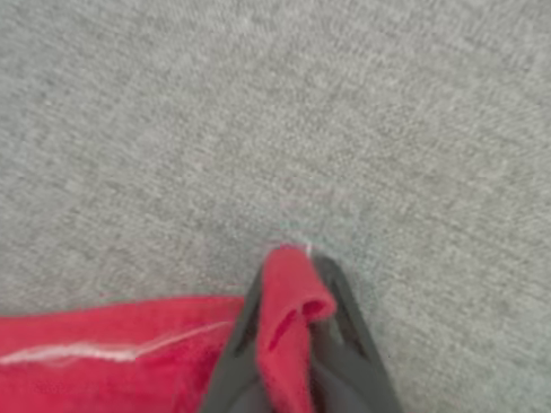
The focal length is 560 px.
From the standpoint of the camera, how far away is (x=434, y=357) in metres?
0.097

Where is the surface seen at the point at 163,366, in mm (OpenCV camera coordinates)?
(-20, 28, 98)

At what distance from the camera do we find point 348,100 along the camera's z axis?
0.345 ft

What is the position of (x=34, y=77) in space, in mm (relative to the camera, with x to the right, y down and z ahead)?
(-48, -26, 112)

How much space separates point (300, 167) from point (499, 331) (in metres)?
0.046

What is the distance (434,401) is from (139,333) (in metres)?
0.053

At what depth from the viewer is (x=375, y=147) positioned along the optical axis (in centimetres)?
10.3

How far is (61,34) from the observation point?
0.369 feet

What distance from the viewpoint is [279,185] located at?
0.104 m

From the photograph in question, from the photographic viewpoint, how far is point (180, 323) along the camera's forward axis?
0.099 meters

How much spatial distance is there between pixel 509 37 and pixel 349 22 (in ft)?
0.099

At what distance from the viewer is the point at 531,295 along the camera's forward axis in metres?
0.097

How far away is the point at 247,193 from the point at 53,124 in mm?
41

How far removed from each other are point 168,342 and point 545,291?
0.220ft

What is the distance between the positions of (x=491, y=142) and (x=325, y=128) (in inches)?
1.20

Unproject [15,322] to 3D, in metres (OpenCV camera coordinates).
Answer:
(-0.048, 0.022, 0.103)

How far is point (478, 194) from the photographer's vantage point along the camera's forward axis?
0.330 ft

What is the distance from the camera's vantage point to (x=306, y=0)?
109mm
